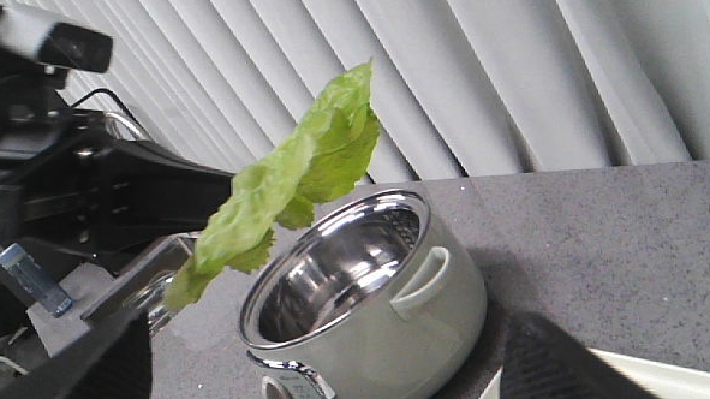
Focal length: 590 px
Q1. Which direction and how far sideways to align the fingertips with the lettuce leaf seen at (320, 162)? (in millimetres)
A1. left: 4

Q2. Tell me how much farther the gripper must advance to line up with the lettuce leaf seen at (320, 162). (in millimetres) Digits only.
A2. 153

